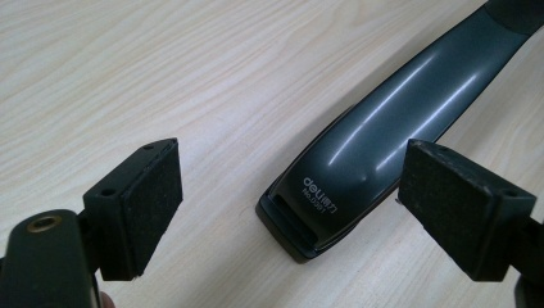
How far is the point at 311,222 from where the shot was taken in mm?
139

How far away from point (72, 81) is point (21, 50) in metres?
0.048

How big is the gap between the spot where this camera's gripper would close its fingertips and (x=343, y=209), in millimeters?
36

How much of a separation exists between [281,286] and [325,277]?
0.026 metres

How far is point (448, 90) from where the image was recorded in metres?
0.146

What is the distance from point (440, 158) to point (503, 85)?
0.788ft

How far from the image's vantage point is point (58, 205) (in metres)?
0.160

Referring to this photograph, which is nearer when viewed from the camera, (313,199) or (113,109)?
(313,199)

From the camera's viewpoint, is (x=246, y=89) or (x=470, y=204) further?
(x=246, y=89)

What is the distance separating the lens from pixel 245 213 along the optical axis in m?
0.172

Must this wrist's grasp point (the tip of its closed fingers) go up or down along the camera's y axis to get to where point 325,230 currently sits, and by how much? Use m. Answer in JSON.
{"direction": "down", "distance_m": 0.030}

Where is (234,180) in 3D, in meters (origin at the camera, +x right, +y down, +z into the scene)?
(-0.024, 0.017, 0.180)

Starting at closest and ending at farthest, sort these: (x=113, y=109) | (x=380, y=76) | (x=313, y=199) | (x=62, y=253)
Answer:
(x=62, y=253), (x=313, y=199), (x=113, y=109), (x=380, y=76)

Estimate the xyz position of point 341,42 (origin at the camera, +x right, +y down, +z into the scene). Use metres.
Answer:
(0.062, -0.099, 0.248)

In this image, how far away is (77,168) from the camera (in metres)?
0.171

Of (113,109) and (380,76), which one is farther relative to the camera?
(380,76)

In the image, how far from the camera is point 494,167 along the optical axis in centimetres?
21.0

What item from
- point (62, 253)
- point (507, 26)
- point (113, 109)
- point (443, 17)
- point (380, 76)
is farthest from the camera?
point (443, 17)

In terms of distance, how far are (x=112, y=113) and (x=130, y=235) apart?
0.487ft

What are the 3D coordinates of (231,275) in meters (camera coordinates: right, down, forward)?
(-0.023, 0.068, 0.156)

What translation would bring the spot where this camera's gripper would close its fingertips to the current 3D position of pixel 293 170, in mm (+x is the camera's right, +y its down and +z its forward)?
(1, 0, 26)

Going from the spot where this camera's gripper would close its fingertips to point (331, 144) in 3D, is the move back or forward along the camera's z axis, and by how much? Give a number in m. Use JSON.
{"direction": "forward", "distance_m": 0.025}

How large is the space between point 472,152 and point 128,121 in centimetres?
25.5

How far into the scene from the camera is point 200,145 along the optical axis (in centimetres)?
18.8

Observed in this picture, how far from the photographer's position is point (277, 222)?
15.7cm

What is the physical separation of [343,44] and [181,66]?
141 mm

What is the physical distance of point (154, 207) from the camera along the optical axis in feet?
0.275
